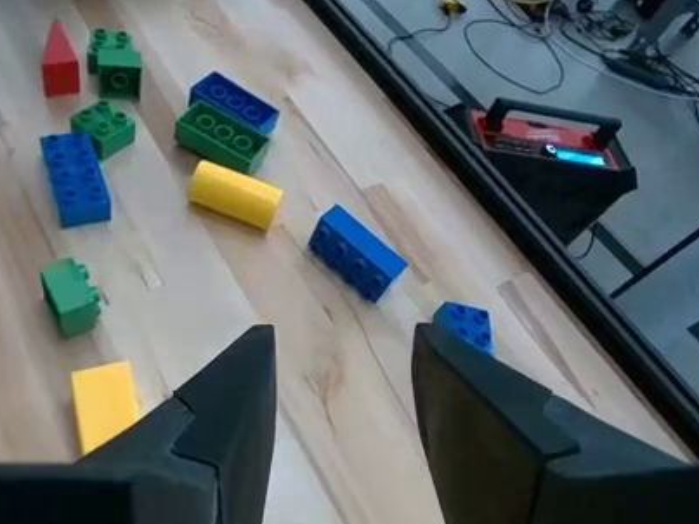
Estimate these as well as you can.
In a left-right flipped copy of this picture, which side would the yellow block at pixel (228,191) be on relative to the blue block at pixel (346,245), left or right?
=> Right
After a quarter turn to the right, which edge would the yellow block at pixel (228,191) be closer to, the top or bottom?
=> Top
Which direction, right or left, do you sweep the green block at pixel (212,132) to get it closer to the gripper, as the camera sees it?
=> Right
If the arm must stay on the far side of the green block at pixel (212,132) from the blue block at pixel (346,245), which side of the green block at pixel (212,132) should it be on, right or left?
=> Left
